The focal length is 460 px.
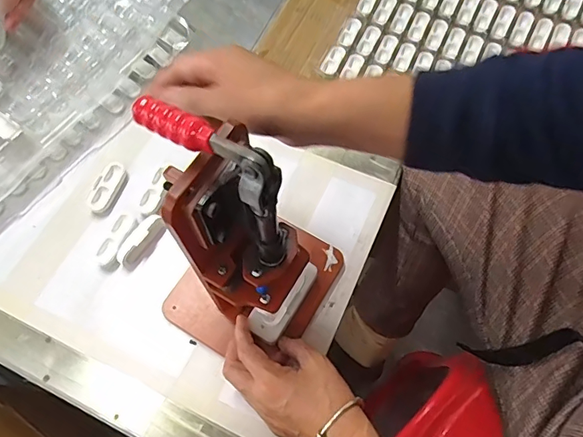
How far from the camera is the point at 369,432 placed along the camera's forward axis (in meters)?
0.376

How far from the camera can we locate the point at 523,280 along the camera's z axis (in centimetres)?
44.1

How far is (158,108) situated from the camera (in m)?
0.274

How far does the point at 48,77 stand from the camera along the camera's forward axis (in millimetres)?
596

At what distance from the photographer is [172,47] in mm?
625

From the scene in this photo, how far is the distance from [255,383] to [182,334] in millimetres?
118

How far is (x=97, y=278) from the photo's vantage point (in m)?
0.510

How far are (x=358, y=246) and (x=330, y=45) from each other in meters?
0.353

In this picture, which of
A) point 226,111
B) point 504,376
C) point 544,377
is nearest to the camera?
point 226,111

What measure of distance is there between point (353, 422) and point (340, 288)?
0.153 metres

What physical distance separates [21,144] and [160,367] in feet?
1.036

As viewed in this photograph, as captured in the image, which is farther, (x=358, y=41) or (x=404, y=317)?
(x=358, y=41)

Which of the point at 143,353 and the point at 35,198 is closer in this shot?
the point at 143,353

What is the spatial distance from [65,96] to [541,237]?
55.8cm

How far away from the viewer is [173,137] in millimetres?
268

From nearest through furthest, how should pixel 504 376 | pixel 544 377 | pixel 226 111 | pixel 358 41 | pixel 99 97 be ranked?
pixel 226 111, pixel 544 377, pixel 504 376, pixel 99 97, pixel 358 41

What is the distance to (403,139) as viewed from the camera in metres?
0.323

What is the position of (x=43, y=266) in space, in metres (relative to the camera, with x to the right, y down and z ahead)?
(-0.280, 0.054, 0.520)

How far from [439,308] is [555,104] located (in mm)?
904

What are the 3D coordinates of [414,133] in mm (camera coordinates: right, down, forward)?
(86, -60, 322)

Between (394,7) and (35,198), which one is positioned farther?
(394,7)

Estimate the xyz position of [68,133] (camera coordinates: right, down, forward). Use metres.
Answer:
(-0.280, -0.107, 0.577)

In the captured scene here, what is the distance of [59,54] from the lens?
59.5 centimetres
